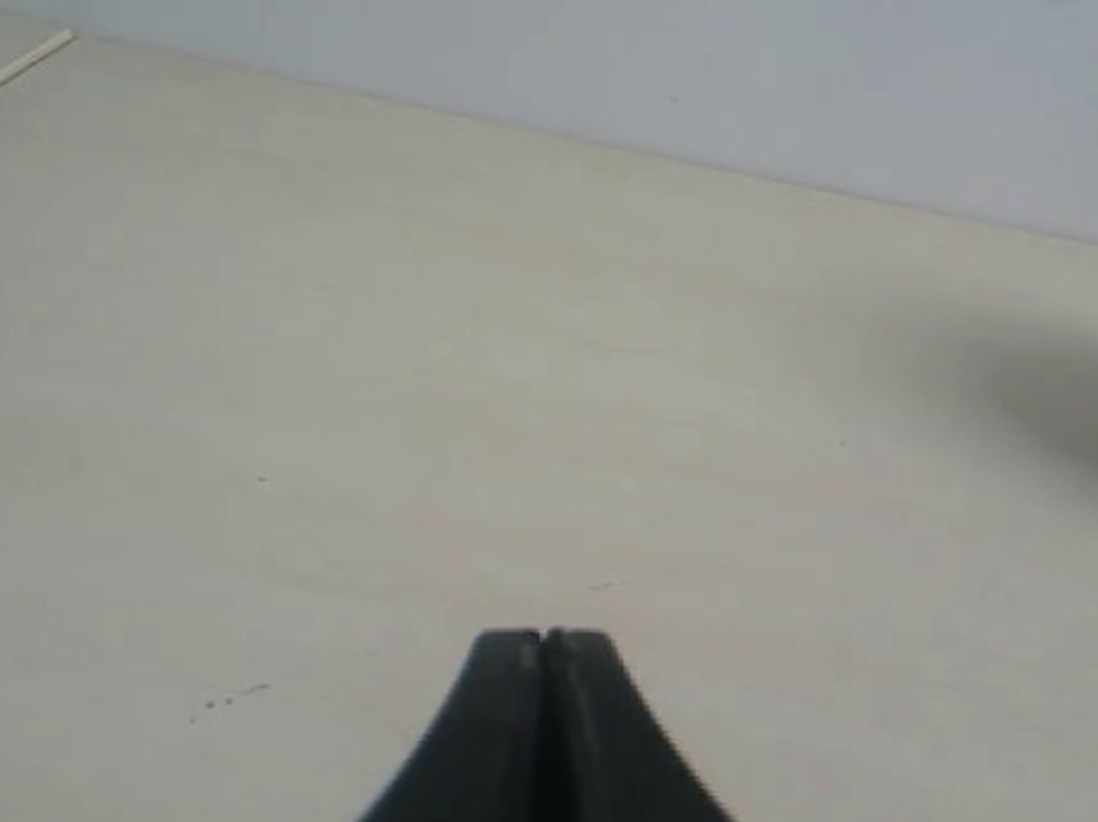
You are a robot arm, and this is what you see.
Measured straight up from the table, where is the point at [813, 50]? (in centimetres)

7.5

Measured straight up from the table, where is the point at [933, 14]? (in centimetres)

10.4

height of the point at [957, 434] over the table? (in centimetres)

0.0

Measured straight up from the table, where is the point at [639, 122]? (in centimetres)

1.7

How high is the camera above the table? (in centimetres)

26.9

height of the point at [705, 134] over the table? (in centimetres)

1.7

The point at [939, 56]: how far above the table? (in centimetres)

8.3

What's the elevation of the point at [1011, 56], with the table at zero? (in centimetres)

9.0

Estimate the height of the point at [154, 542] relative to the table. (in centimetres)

0.0

